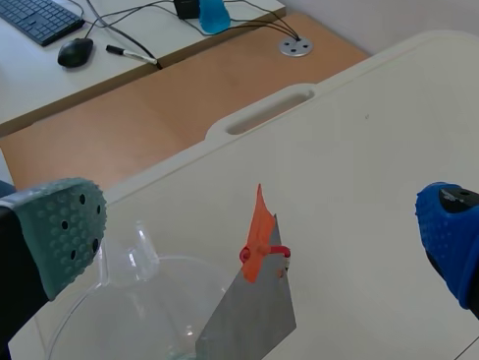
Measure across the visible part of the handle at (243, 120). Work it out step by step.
Real size ~ 12.8 cm
Edges: (206, 139), (314, 85)
Size in the image = sqrt((314 - 206)**2 + (139 - 85)**2) = 121 px
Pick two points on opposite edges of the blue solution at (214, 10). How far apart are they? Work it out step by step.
Real size ~ 5.5 cm
Edges: (200, 11), (225, 10)
Size in the image = sqrt((225 - 200)**2 + (11 - 10)**2) = 25 px
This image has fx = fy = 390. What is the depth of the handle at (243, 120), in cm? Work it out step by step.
Depth = focal length * real size / size in the image = 390 * 12.8 / 121 = 41.3 cm
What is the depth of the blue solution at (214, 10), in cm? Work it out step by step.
Depth = focal length * real size / size in the image = 390 * 5.5 / 25 = 85.8 cm
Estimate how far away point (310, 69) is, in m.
0.78
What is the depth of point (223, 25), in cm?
85.2
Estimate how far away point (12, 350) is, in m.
0.26
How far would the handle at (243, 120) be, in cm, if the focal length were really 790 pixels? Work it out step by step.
Depth = focal length * real size / size in the image = 790 * 12.8 / 121 = 83.6 cm
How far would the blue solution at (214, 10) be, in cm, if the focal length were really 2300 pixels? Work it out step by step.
Depth = focal length * real size / size in the image = 2300 * 5.5 / 25 = 506.0 cm
